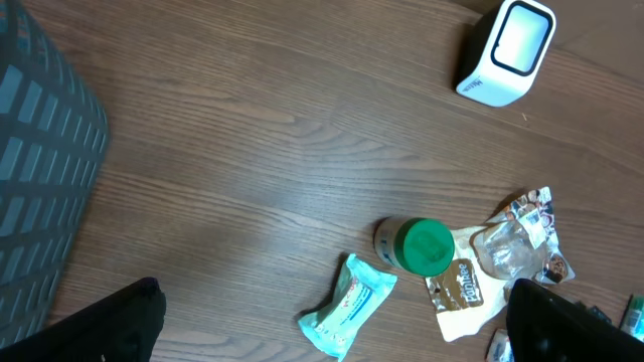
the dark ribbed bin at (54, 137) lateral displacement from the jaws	left 21 centimeters
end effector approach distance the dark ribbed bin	17 centimeters
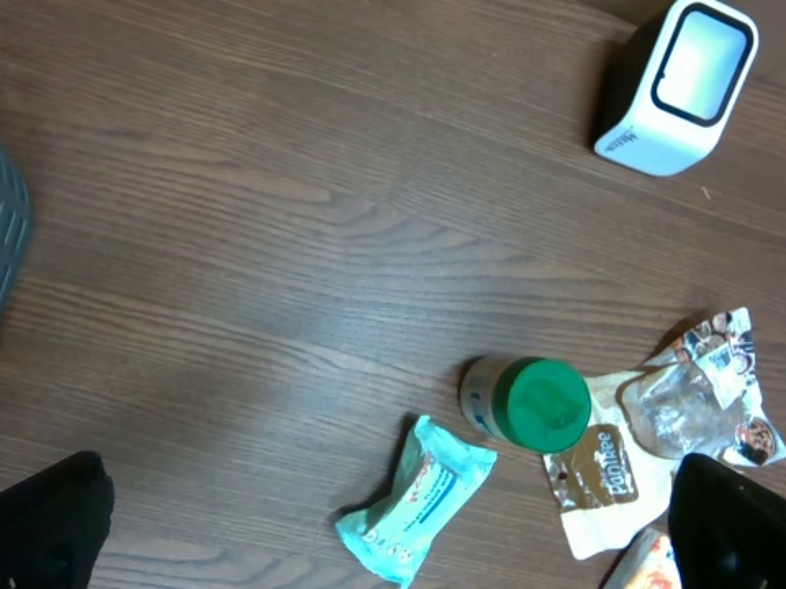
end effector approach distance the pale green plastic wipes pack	20 centimeters
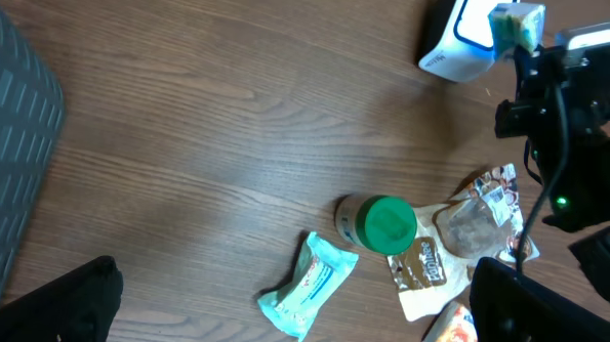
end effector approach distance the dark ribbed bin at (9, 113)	17 centimeters
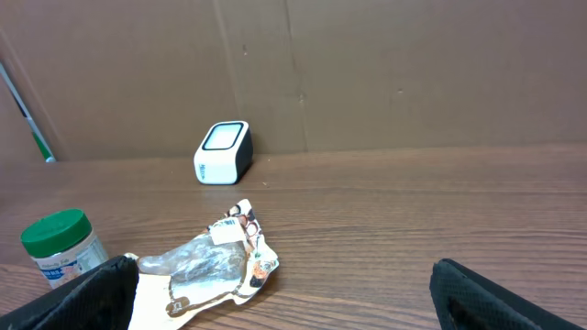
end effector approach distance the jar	20 centimeters
